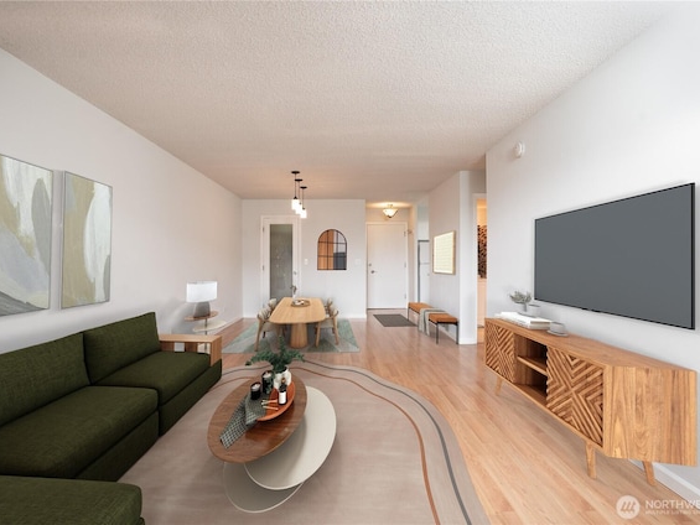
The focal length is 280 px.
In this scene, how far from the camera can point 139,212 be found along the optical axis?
2.94m

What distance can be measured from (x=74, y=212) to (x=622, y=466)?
4.38 m

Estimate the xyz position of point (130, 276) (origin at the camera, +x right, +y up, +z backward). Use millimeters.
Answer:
(-2336, -153, -2813)

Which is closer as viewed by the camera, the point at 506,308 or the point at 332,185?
the point at 506,308

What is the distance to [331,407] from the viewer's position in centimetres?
210

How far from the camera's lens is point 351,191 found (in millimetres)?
5575

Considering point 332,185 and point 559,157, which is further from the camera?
point 332,185

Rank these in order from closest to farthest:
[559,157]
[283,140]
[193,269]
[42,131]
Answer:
[42,131] → [559,157] → [283,140] → [193,269]

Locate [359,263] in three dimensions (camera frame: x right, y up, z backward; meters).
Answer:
(0.18, -0.02, -6.33)

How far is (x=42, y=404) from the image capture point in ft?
5.24

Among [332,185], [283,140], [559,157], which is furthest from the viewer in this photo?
[332,185]

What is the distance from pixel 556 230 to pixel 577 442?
5.35 feet

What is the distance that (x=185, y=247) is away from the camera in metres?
3.87

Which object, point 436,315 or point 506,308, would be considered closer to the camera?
point 506,308

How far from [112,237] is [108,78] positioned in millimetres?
1355

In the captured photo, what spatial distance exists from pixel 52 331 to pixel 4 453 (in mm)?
1113

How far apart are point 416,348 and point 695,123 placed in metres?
3.44

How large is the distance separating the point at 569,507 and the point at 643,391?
747mm

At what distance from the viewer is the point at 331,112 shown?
2.62m

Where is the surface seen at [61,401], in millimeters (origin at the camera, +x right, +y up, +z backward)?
(-1836, -884, -1653)

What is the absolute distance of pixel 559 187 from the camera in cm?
256

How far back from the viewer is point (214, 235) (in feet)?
15.9

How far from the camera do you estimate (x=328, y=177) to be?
182 inches
